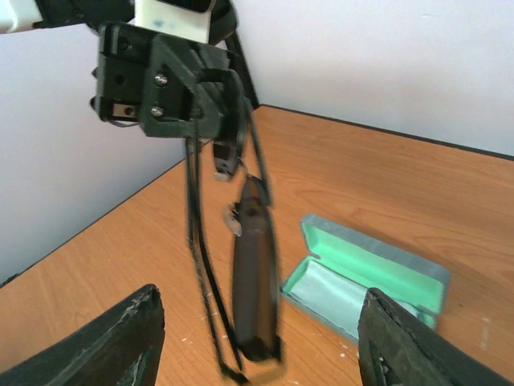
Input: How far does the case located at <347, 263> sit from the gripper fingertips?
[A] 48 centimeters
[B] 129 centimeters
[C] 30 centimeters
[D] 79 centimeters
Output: [C]
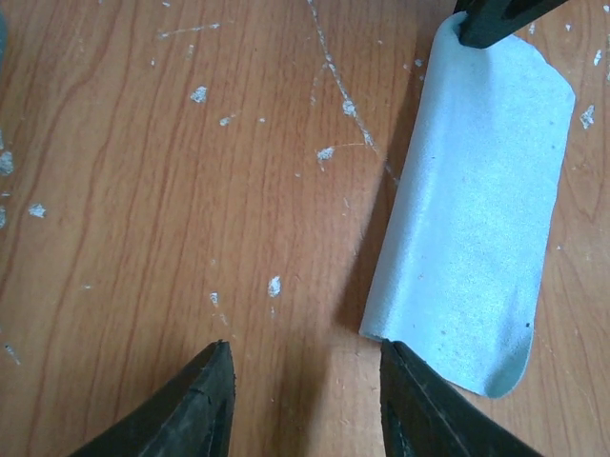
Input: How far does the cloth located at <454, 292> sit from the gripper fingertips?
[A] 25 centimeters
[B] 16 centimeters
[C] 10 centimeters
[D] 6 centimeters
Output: [D]
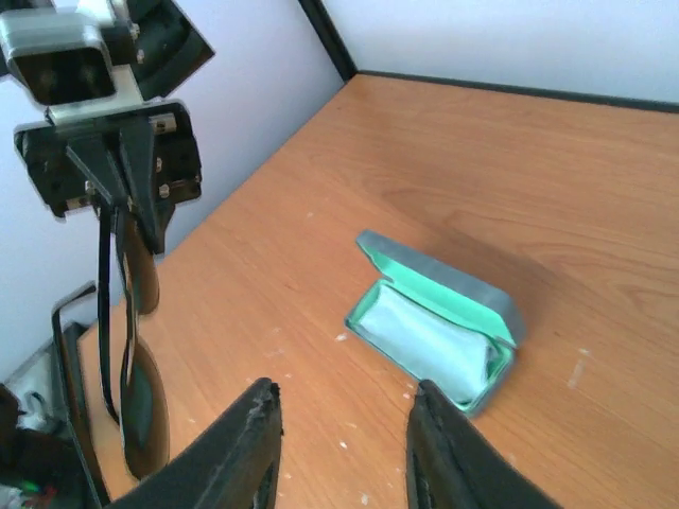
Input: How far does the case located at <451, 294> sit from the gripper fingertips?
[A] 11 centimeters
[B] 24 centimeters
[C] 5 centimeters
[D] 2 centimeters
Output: [B]
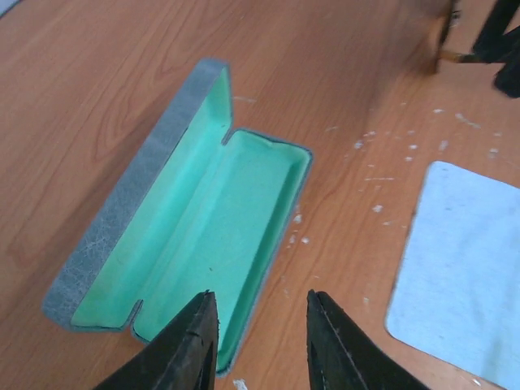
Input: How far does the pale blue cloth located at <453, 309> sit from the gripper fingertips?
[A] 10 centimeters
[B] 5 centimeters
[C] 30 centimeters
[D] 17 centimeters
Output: [D]
